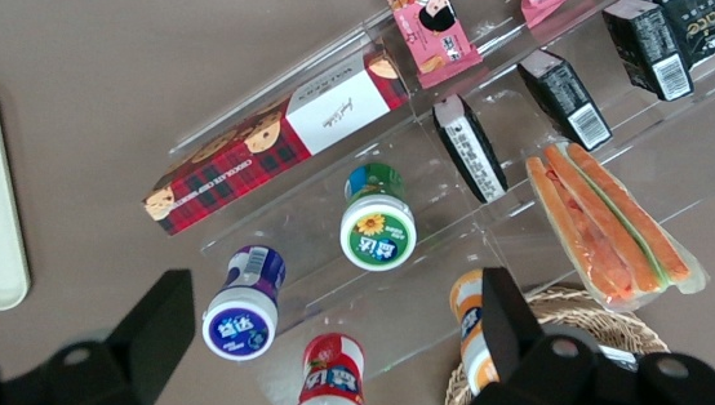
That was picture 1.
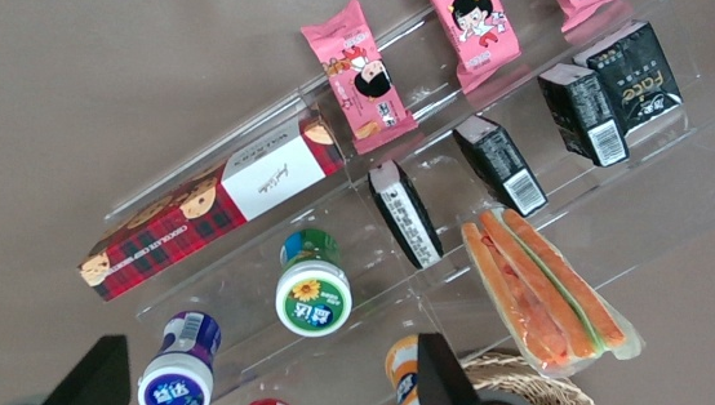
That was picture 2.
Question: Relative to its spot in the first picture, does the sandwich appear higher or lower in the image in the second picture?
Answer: lower

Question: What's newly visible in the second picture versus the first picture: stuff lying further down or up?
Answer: up

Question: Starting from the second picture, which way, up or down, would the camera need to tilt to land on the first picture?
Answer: down

